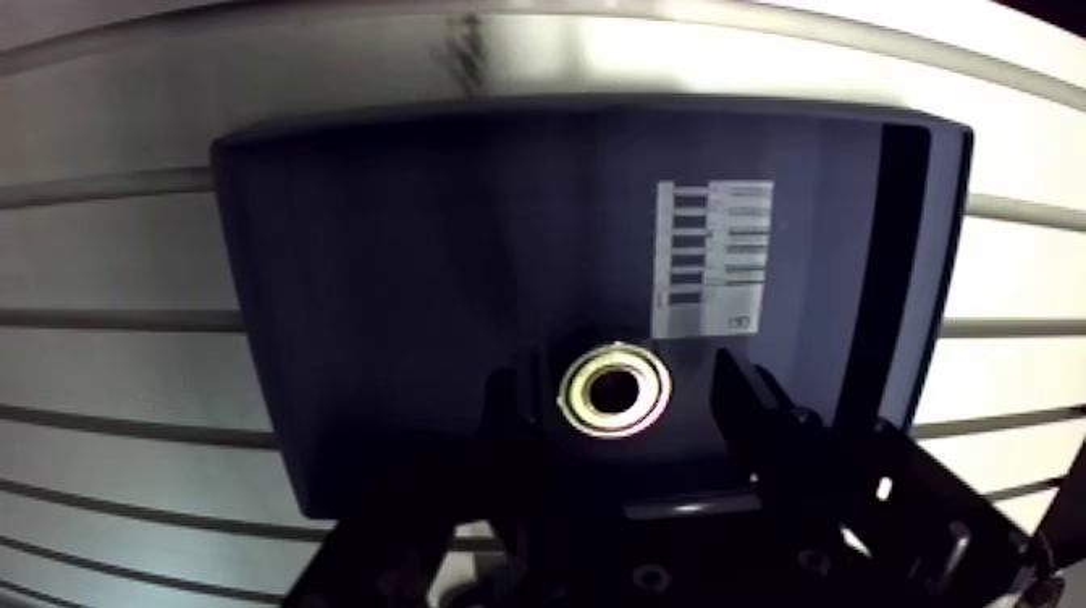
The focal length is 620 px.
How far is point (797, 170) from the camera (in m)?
0.167
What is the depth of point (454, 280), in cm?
18.2
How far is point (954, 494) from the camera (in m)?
0.099
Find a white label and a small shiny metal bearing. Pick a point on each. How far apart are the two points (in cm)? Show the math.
White label: at (715, 215), depth ~ 17.3 cm
Small shiny metal bearing: at (608, 422), depth ~ 19.2 cm
Gap in the image plane ~ 6.9 cm
Depth gap = 19.2 - 17.3 = 1.9 cm
Straight-line distance = sqrt(gap in the image plane**2 + depth gap**2) = sqrt(6.9**2 + 1.9**2) = 7.2 cm
